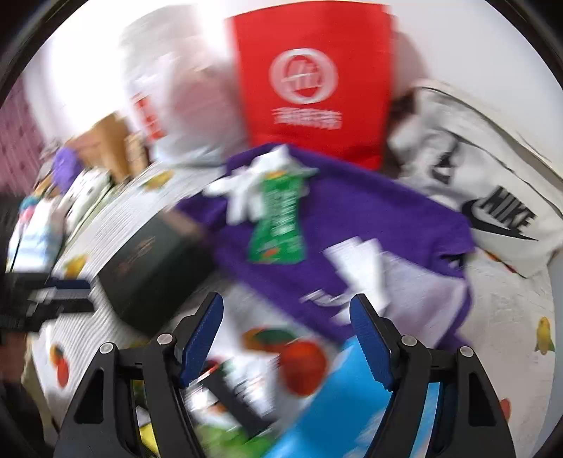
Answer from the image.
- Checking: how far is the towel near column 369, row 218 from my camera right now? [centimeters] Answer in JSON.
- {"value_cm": 26.0}
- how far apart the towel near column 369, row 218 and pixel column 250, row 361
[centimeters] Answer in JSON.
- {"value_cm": 21.3}
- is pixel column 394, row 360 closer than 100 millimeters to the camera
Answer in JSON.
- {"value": true}
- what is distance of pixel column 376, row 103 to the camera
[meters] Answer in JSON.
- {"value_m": 0.221}
